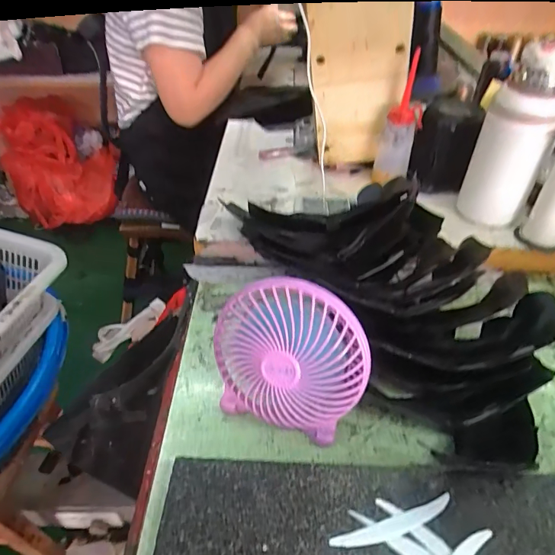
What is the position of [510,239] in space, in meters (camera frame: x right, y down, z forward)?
(0.303, -0.049, 0.553)

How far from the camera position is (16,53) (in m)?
1.51

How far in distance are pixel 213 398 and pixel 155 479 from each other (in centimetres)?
8.5

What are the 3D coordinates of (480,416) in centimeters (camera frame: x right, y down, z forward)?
(17.0, 11.6, 35.5)

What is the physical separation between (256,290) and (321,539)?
0.18 metres

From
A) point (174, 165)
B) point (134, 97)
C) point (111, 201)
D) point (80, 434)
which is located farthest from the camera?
point (111, 201)

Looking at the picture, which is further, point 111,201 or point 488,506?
point 111,201

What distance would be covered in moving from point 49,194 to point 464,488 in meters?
1.94

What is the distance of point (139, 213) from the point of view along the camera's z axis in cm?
108.2

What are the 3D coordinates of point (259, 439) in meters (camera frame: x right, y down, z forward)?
(-0.016, 0.143, 0.377)

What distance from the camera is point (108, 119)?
3.690 ft

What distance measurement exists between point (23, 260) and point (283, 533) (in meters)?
0.59

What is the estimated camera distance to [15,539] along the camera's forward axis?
0.73m

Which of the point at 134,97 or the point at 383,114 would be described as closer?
the point at 383,114

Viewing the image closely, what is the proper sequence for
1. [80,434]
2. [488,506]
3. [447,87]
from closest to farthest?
[488,506], [80,434], [447,87]

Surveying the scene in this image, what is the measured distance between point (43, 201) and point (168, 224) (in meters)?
1.05

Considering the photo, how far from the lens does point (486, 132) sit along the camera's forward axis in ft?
1.77

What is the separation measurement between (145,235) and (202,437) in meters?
0.82

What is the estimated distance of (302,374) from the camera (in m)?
0.34

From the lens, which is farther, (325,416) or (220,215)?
(220,215)

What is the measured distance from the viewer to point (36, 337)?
2.135 ft

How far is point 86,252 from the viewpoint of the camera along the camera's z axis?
165.8 cm

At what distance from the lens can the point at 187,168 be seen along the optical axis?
1.02 m
